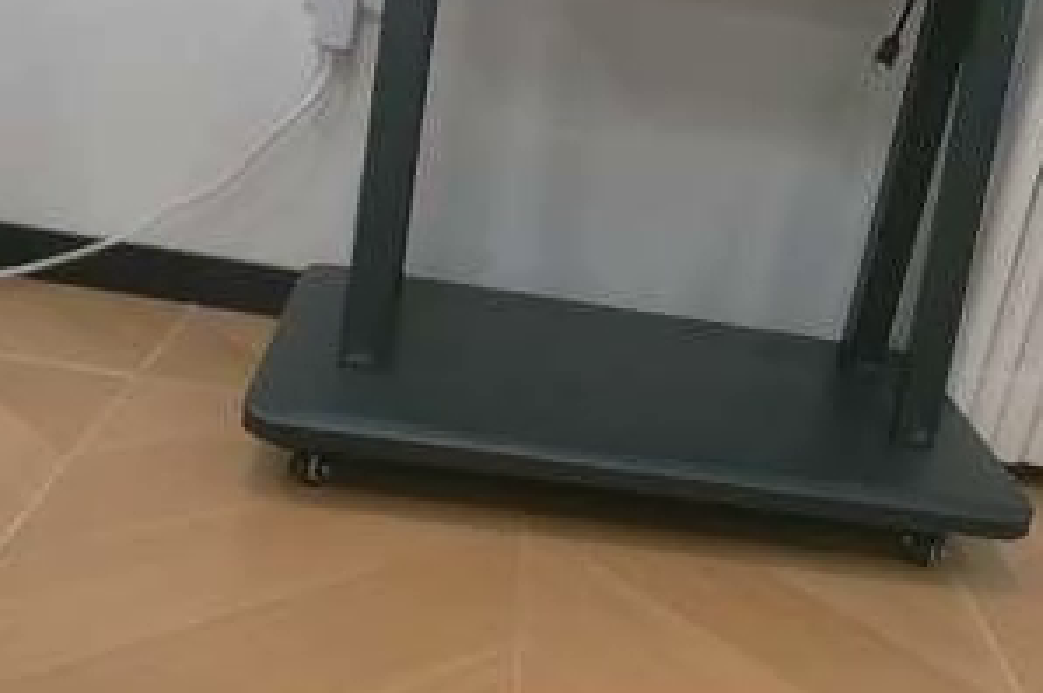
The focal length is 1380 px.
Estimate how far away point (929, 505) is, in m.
1.184
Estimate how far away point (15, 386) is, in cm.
129.1
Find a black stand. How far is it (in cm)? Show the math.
Location: (386, 365)
Edges: (378, 53), (1007, 87)
Apparent size = sqrt((1007 - 378)^2 + (87 - 53)^2) = 630 px
True size: about 55.9 cm
Distance = focal length * true size / apparent size = 1380 * 55.9 / 630 = 122.4 cm
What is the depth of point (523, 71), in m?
1.472
